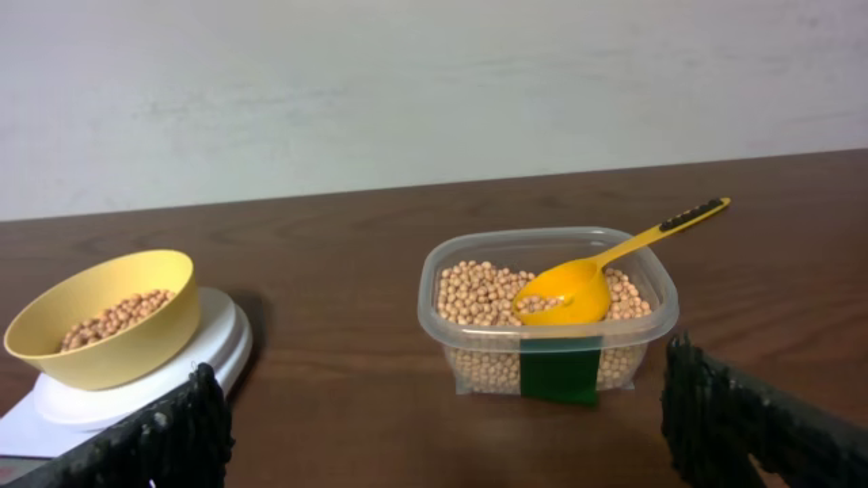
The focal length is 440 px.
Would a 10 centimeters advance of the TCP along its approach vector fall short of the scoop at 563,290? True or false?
True.
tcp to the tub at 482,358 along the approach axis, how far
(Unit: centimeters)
14.5
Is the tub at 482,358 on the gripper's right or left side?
right
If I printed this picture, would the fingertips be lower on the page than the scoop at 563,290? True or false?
True.
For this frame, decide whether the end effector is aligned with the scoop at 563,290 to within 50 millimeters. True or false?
False.
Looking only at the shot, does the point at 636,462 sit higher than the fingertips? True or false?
False.
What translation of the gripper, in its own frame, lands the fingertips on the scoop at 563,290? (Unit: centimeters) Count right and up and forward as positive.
(9.1, -8.6, 19.2)
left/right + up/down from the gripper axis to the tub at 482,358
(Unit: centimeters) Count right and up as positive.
(3.1, -10.7)
